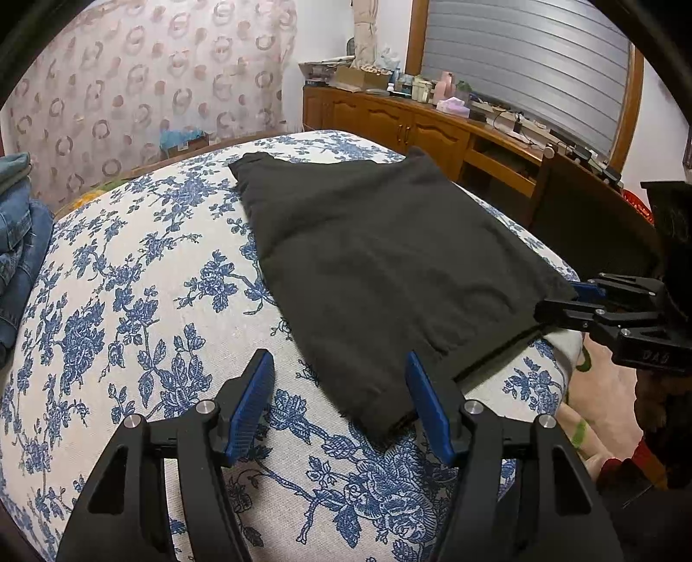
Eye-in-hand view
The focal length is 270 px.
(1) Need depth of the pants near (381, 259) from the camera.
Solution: About 159 mm
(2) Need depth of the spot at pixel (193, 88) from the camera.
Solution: About 1218 mm
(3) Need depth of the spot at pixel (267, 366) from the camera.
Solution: About 104 mm
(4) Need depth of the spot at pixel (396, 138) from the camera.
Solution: About 1300 mm
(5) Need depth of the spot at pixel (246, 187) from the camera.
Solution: About 211 mm
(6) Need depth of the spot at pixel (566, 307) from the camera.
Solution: About 121 mm
